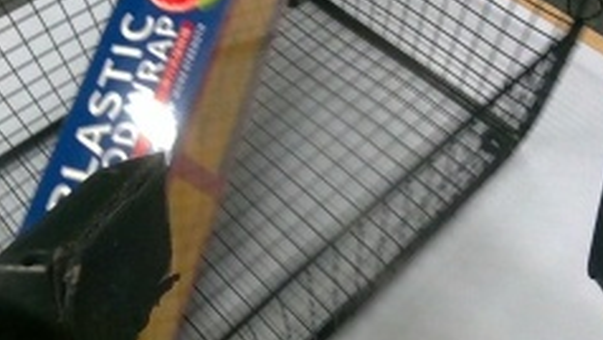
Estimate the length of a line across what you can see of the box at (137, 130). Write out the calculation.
True span ≈ 6.4 cm
Edges: (73, 109), (226, 160)
Span in the image = √((226 - 73)² + (160 - 109)²) = 161 px
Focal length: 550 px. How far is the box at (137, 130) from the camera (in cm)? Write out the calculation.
Distance = focal length × true span / span in the image = 550 × 6.4 / 161 = 21.9 cm
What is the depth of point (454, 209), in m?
0.302
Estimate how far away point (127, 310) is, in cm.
7.7
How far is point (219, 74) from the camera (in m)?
0.218
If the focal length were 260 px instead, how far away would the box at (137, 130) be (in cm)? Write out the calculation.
Distance = focal length × true span / span in the image = 260 × 6.4 / 161 = 10.3 cm
